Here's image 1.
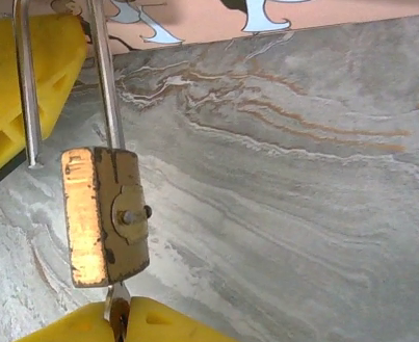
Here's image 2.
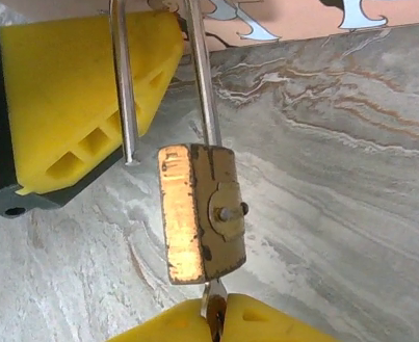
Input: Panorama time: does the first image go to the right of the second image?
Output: yes
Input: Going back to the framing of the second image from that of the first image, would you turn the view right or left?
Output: left
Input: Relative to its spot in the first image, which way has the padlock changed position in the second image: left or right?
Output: right
